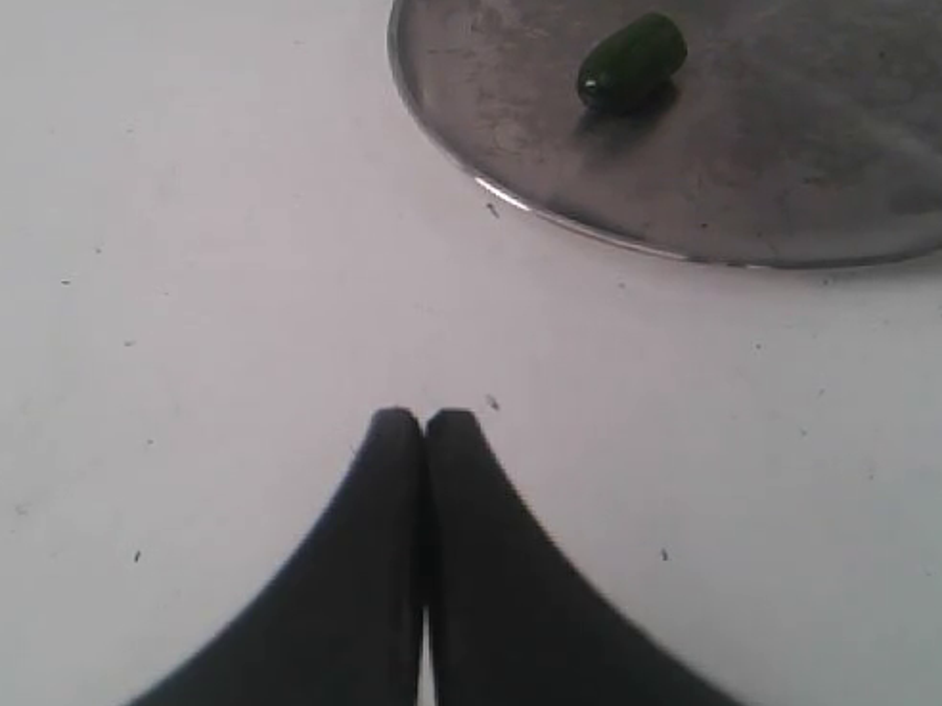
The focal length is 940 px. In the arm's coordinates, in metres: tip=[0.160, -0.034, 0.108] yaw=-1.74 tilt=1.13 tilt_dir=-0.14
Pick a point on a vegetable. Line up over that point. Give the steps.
Vegetable: pixel (636, 58)
Spot straight below the gripper: below the picture
Offset right in the picture ~ 0.070 m
Offset up in the picture ~ 0.205 m
Picture right, in the arm's axes = (cos(yaw), sin(yaw)) = (cos(-1.74), sin(-1.74)) = (-0.168, -0.986)
Picture up, in the arm's axes = (-sin(yaw), cos(yaw)) = (0.986, -0.168)
Move = offset right * picture right + offset up * picture up = 0.070 * (-0.168, -0.986) + 0.205 * (0.986, -0.168) = (0.190, -0.103) m
Goal = tip + move = (0.160, -0.034) + (0.190, -0.103) = (0.350, -0.137) m
Distance to move = sqrt(0.190**2 + (-0.103)**2) = 0.216 m
Lined up already (within 0.02 m)? 0.216 >= 0.02, so no
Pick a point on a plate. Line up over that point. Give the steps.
Plate: pixel (837, 125)
Spot straight below the gripper: below the picture
Offset right in the picture ~ 0.133 m
Offset up in the picture ~ 0.183 m
Picture right, in the arm's axes = (cos(yaw), sin(yaw)) = (cos(-1.74), sin(-1.74)) = (-0.168, -0.986)
Picture up, in the arm's axes = (-sin(yaw), cos(yaw)) = (0.986, -0.168)
Move = offset right * picture right + offset up * picture up = 0.133 * (-0.168, -0.986) + 0.183 * (0.986, -0.168) = (0.158, -0.162) m
Goal = tip + move = (0.160, -0.034) + (0.158, -0.162) = (0.318, -0.196) m
Distance to move = sqrt(0.158**2 + (-0.162)**2) = 0.226 m
Lined up already (within 0.02 m)? 0.226 >= 0.02, so no
